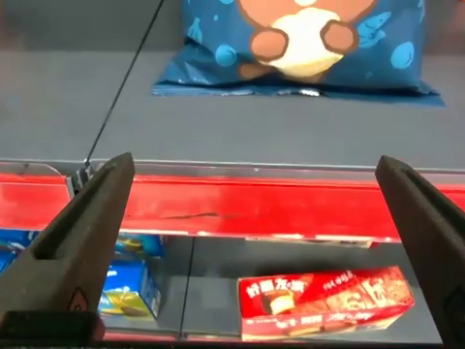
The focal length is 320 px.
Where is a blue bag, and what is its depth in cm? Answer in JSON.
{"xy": [312, 47], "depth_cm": 19.4}
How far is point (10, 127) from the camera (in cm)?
22.0
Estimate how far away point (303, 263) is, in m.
0.548
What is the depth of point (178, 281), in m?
0.540
